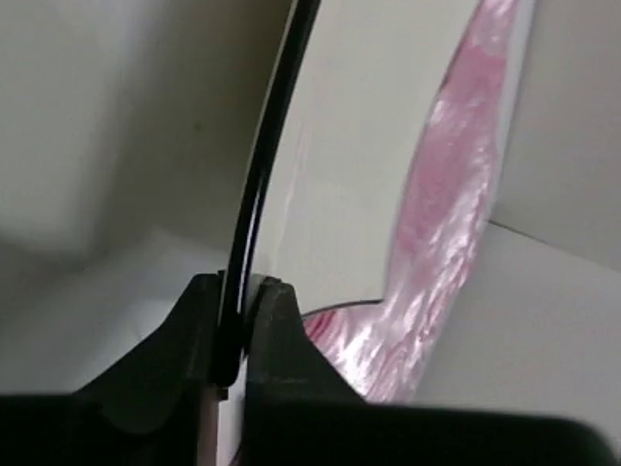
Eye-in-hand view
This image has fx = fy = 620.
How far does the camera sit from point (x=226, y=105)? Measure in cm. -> 15.7
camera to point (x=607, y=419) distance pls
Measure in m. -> 1.029
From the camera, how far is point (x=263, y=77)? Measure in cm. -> 17.0
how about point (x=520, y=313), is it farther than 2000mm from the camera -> No.
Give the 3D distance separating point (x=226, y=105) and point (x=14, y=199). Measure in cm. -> 6.7
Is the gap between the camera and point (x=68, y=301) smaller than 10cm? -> No.
